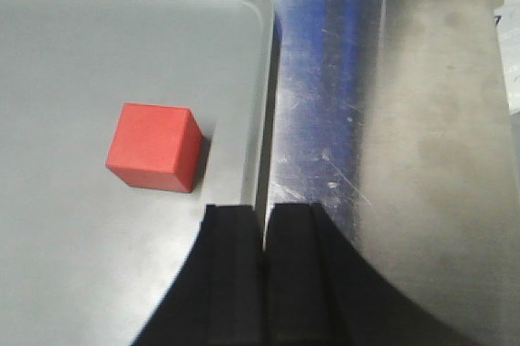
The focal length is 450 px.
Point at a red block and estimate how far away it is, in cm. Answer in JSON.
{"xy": [155, 147], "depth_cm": 22.2}
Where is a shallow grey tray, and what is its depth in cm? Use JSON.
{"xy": [78, 251], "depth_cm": 23.9}
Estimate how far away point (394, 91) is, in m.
0.266
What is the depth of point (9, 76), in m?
0.292
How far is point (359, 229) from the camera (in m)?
0.233
